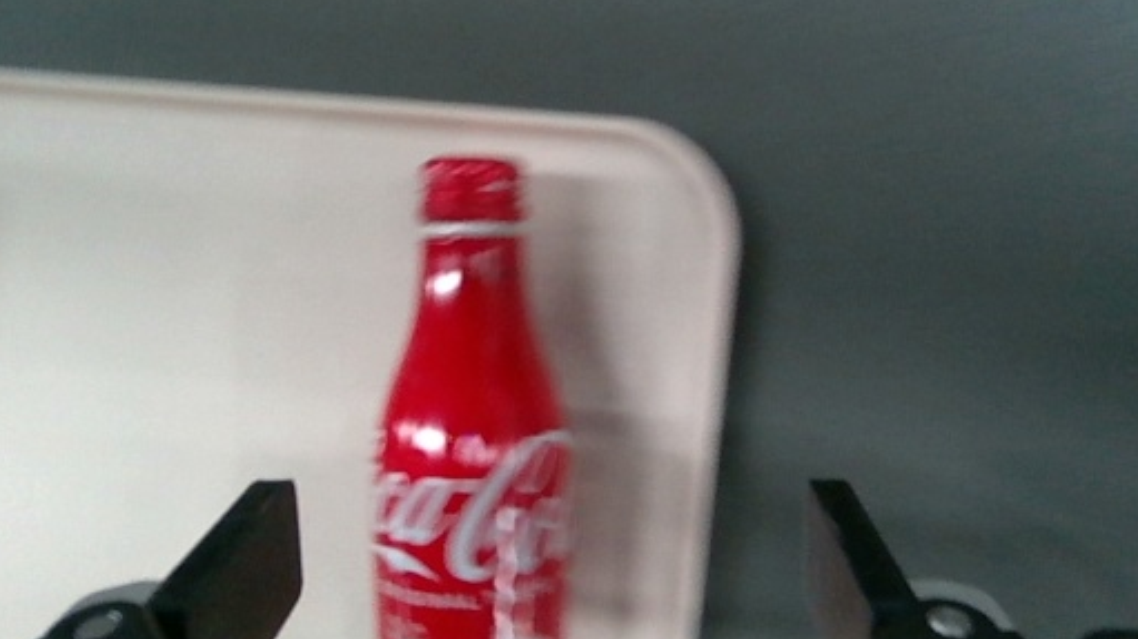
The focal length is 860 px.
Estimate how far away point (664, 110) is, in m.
0.257
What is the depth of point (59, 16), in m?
0.302
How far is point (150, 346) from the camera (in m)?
0.285
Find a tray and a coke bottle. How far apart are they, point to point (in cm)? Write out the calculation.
Tray: pixel (141, 335), depth ≈ 28.6 cm
Coke bottle: pixel (473, 470), depth ≈ 20.7 cm
Gap in the image plane ≈ 12.4 cm
Depth gap = 28.6 - 20.7 = 7.9 cm
Straight-line distance = sqrt(gap in the image plane^2 + depth gap^2) = sqrt(12.4^2 + 7.9^2) = 14.7 cm
